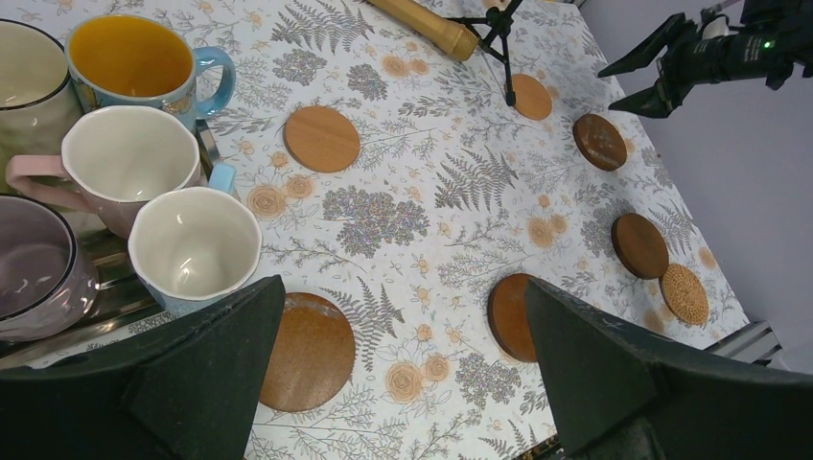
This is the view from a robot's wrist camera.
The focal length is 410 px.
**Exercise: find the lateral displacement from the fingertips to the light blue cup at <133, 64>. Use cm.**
left by 23.9 centimetres

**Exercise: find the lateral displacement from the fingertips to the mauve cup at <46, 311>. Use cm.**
left by 24.6 centimetres

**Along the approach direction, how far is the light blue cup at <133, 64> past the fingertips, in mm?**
roughly 262 millimetres

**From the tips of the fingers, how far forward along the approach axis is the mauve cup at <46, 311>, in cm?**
roughly 5.7 centimetres

